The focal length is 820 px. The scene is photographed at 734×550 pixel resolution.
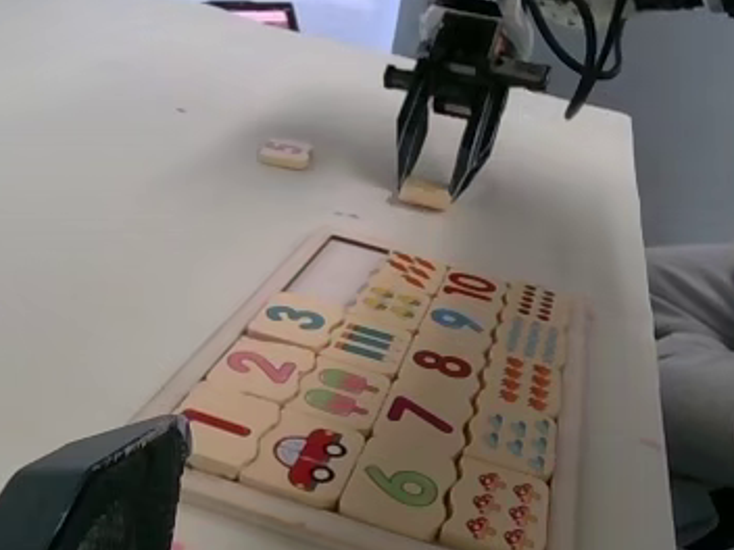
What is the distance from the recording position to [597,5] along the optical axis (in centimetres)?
49.9

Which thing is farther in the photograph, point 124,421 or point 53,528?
point 124,421

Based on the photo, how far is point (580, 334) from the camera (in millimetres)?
344

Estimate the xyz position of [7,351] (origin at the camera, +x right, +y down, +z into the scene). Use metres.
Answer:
(-0.110, 0.024, 0.252)

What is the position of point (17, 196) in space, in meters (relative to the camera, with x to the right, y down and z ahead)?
(-0.149, -0.033, 0.356)

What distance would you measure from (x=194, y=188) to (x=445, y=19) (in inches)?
6.90

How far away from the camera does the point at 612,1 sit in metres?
0.49

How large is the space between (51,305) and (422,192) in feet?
0.76

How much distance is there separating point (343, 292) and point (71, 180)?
14.5 centimetres

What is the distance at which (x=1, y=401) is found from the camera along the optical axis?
9.02 inches

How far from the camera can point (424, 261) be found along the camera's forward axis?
1.228 feet

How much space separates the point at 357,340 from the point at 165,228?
0.372 feet

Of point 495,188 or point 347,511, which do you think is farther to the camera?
point 495,188

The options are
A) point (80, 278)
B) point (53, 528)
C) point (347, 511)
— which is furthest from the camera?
point (80, 278)

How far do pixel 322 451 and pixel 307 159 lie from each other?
271 millimetres

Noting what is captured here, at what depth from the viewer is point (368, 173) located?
48.5 cm

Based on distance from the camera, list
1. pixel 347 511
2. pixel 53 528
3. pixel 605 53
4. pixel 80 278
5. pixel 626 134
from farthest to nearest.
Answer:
pixel 626 134, pixel 605 53, pixel 80 278, pixel 347 511, pixel 53 528

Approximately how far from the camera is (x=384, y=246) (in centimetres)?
39.1

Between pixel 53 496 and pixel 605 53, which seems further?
pixel 605 53

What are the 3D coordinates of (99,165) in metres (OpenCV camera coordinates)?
(-0.131, -0.053, 0.409)

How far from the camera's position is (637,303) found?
15.50 inches

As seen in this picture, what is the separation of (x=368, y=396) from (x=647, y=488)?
0.310 ft

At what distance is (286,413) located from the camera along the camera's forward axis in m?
0.25
